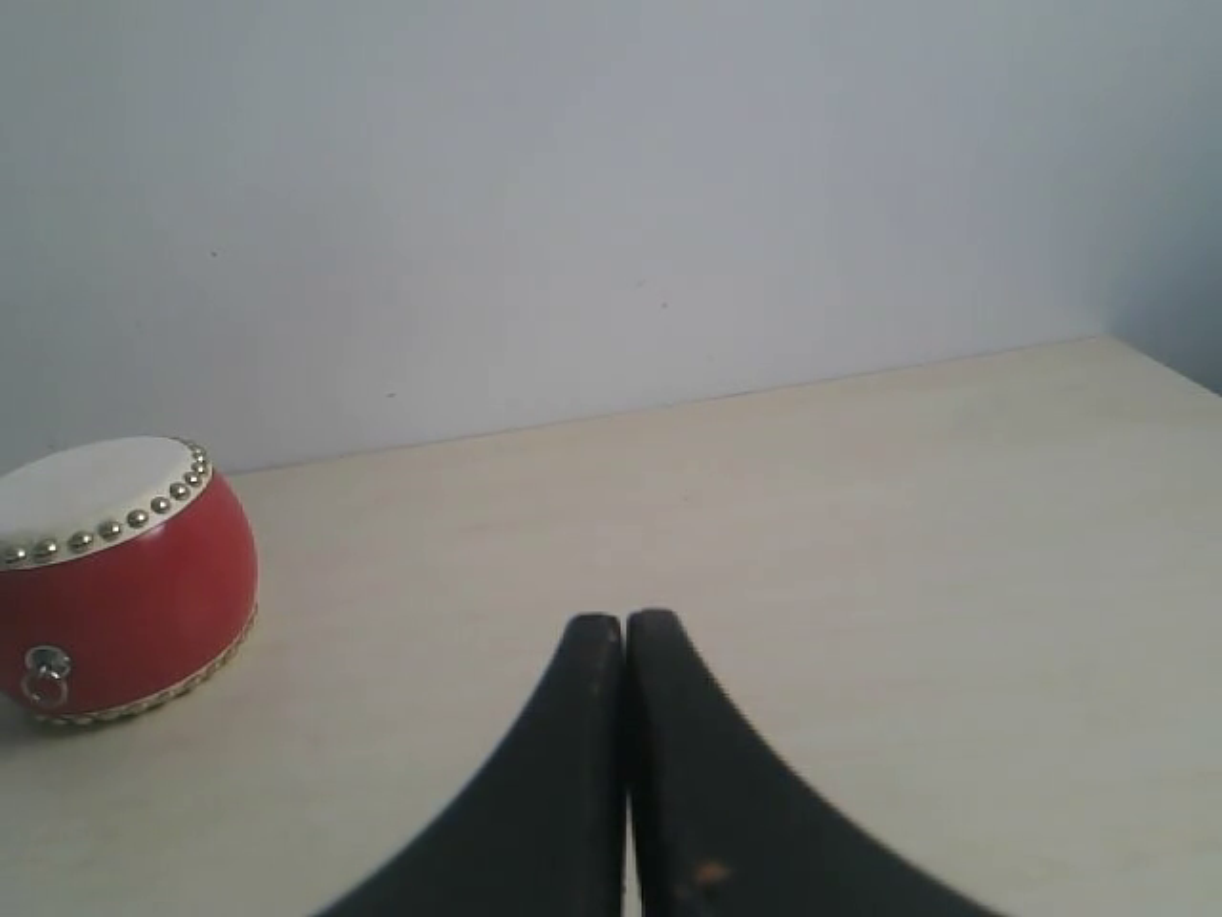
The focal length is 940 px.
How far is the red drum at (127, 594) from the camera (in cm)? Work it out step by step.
True span ~ 13.6 cm
Endpoints: (127, 440), (127, 713)
Apparent span = 713 - 440 = 273 px
Distance = focal length * true span / apparent span = 940 * 13.6 / 273 = 46.8 cm
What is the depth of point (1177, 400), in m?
0.625
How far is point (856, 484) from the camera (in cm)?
57.3
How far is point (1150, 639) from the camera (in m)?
0.423
